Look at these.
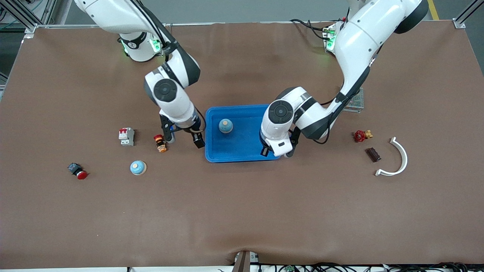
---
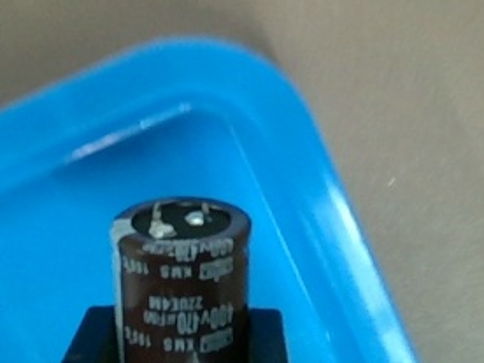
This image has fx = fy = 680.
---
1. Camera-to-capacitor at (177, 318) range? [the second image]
Approximately 5.7 in.
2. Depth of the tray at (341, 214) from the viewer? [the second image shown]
Depth: 7.7 in.
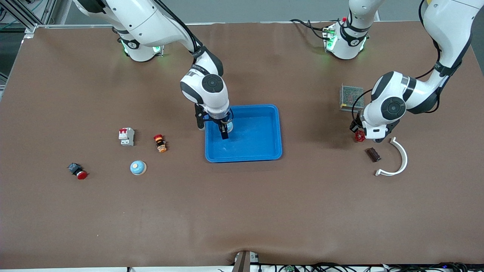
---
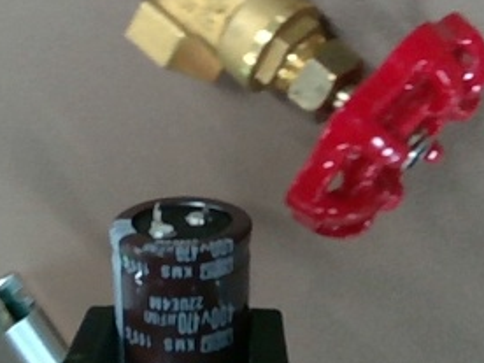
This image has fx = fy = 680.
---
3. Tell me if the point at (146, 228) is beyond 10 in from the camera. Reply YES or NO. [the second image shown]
NO
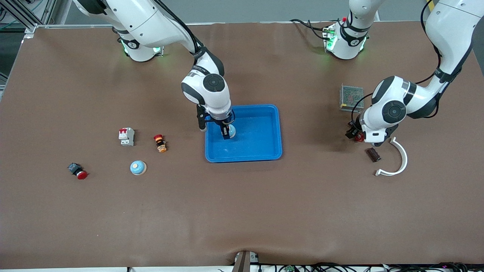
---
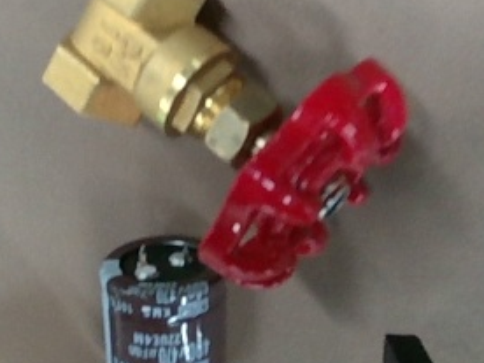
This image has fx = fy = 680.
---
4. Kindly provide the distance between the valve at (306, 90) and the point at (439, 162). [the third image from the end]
Looks like 1.7 in.
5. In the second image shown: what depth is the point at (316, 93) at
It's about 8.5 in away.
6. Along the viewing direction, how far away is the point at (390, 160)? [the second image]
Approximately 8.7 in.
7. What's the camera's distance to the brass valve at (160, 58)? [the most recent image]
Roughly 5.4 in from the viewpoint.
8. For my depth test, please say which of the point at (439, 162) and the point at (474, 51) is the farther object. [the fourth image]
The point at (439, 162).
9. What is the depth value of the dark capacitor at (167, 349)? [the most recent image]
Its depth is about 6.2 in.
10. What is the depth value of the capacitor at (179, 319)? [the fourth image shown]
I'd estimate 5.6 in.
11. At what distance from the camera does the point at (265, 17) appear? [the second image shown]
Maybe 8.2 in.
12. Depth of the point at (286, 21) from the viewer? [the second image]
It's about 8.2 in away.
